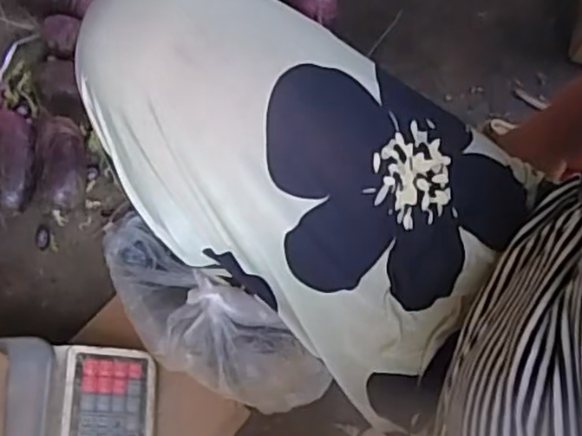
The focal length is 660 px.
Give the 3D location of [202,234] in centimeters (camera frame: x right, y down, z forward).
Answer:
(-5.4, 1.0, 39.9)

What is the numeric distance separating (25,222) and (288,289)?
1.682 ft

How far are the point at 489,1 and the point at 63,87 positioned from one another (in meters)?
0.63

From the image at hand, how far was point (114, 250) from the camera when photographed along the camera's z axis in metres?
0.75

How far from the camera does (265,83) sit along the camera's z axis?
1.146ft

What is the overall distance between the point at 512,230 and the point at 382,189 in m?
0.09

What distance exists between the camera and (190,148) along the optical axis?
0.36 meters

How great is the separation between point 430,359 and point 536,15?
2.446ft

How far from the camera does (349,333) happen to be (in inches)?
16.83

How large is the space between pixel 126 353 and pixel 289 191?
0.41 metres

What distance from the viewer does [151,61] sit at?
0.34 metres

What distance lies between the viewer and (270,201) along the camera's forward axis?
0.37 metres

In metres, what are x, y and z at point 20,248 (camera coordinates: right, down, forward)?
(-0.334, 0.037, 0.802)

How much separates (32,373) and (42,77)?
0.40 metres

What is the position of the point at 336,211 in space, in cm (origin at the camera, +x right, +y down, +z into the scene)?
(2.5, -0.4, 37.3)

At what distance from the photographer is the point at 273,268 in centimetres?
40.4

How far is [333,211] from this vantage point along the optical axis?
0.37 m

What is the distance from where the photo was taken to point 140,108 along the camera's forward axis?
348 mm
